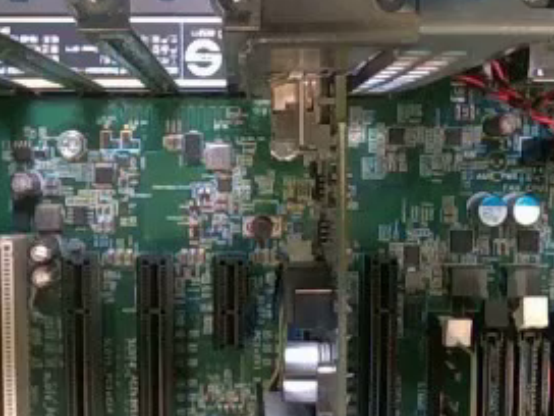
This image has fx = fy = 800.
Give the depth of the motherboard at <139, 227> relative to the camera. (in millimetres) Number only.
221
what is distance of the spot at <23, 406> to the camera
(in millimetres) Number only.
215
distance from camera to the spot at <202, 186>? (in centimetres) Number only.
22
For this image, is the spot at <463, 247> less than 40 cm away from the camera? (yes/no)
yes
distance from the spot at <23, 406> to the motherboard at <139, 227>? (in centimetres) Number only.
6
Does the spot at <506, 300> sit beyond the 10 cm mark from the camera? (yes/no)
yes
